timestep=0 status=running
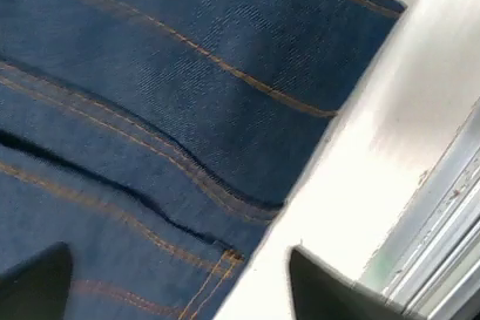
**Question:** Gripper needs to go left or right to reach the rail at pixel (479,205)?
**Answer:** right

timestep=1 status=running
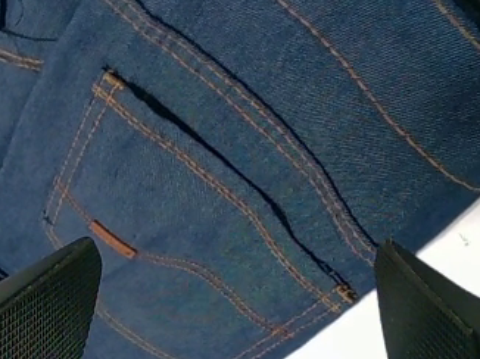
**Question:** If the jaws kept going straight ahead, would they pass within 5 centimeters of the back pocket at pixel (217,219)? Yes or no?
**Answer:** No.

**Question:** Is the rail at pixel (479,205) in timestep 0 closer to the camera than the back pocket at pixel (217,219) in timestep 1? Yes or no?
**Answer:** Yes.

